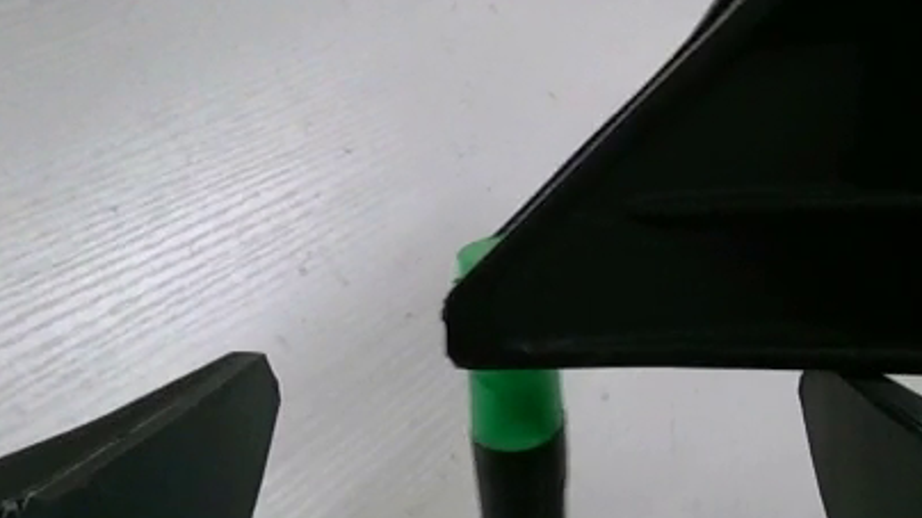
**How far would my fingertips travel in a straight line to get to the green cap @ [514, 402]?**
7mm

